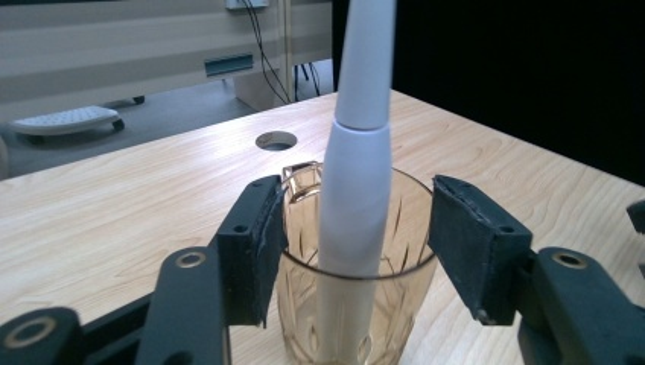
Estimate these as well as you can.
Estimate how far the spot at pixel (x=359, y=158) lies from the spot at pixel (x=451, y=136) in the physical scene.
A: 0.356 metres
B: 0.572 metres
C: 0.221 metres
A
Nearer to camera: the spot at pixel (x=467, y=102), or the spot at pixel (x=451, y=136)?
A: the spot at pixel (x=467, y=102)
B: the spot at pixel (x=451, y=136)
B
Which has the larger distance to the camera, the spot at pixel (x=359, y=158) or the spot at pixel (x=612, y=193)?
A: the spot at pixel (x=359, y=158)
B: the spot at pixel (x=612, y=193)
B
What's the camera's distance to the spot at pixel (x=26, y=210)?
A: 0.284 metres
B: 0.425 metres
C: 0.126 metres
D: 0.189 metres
A
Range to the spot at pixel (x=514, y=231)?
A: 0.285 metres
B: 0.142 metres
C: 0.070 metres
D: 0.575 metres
C
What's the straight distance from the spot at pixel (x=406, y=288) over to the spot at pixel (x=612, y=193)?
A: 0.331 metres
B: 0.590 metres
A
